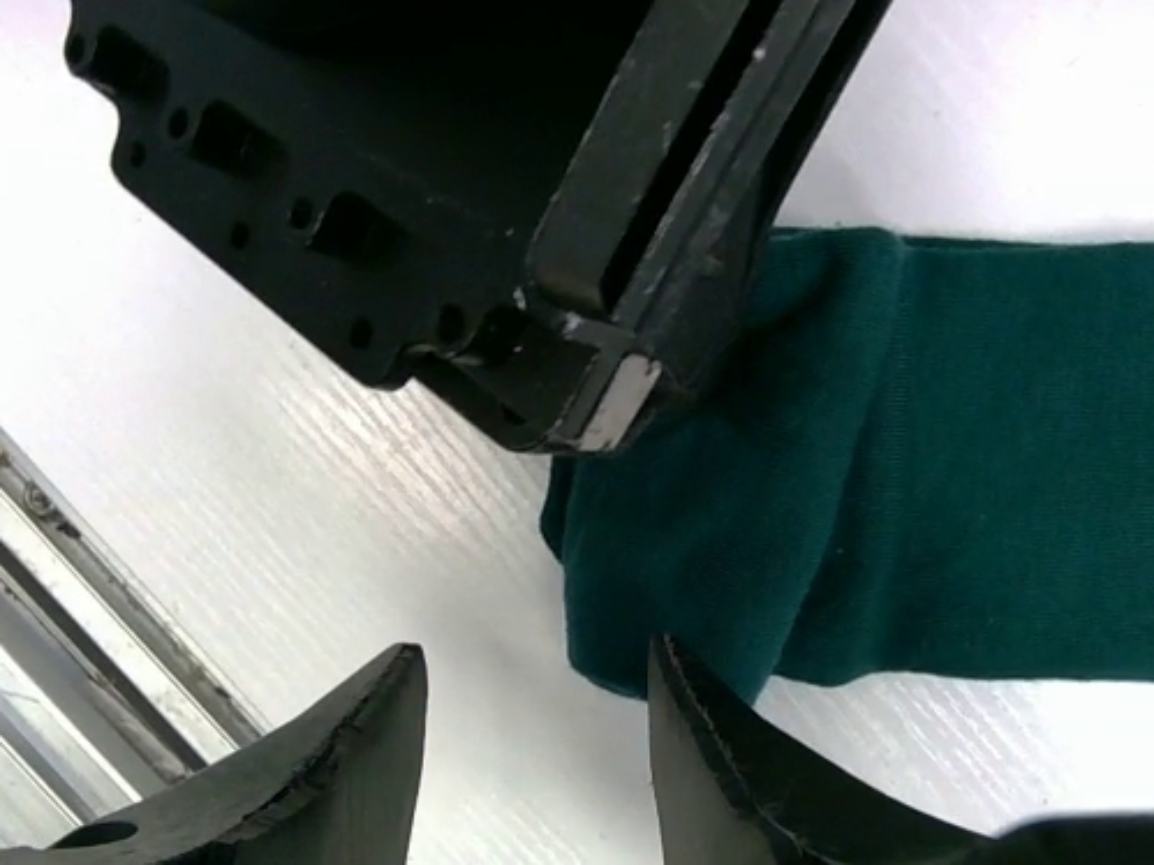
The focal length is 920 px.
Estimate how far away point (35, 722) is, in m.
0.222
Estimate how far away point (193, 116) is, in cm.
8.9
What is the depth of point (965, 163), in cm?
17.4
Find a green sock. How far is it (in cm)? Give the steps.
Position in the image: (990, 461)
Endpoints: (921, 241), (921, 669)
Apparent size = 669 - 241 = 428 px
Actual size ≈ 8.3 cm
Depth = focal length * actual size / apparent size = 920 * 8.3 / 428 = 17.8 cm
